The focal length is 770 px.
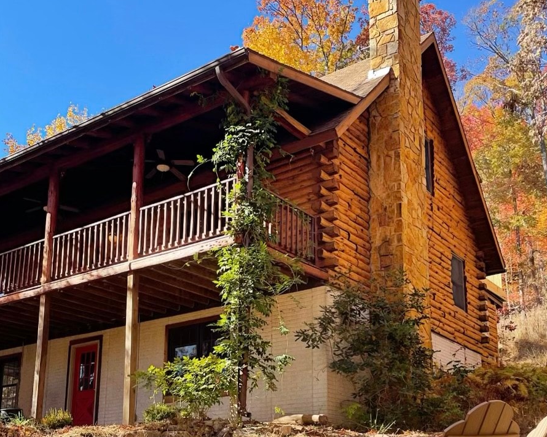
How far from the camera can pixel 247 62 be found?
11889 mm

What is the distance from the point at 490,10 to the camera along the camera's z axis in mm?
33277

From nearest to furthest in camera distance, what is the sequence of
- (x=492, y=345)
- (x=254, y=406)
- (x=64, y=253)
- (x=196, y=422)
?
(x=196, y=422)
(x=254, y=406)
(x=64, y=253)
(x=492, y=345)

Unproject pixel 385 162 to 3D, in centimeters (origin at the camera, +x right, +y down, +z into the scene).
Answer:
(220, -110, 1523)

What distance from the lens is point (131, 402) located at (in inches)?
482

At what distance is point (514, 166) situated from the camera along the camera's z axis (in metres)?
33.3

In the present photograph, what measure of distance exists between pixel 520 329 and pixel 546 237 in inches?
345

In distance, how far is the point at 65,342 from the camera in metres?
18.0

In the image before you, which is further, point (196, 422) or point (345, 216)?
point (345, 216)

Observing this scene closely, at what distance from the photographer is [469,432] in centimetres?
481

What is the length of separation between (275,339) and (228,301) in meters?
1.92

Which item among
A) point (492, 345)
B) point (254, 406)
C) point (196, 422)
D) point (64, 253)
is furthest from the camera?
point (492, 345)

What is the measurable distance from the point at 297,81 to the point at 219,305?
4542 millimetres

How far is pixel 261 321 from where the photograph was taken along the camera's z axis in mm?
11885

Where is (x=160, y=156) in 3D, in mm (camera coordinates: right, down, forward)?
(-2149, -1187, 14781)

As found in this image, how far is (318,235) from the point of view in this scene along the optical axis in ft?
44.9

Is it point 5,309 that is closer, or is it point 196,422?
point 196,422

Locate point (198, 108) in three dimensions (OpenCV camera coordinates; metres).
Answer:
(-1.26, -1.85, 13.11)

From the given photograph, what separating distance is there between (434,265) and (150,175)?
6308 mm

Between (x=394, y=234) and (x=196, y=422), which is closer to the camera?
(x=196, y=422)

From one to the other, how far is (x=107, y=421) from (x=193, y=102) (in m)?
7.27

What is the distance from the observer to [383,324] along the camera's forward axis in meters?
13.2

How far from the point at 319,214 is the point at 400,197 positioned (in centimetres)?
191
